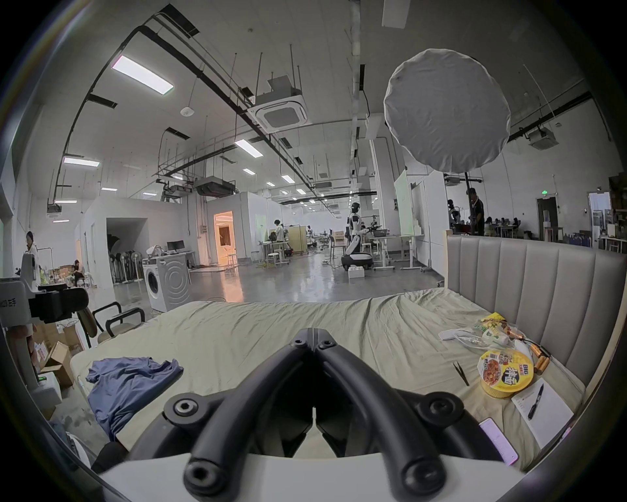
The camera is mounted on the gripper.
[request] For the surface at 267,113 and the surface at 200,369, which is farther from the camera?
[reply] the surface at 267,113
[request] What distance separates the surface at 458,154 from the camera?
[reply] approximately 0.8 metres
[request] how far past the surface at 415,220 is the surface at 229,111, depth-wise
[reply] approximately 0.9 metres
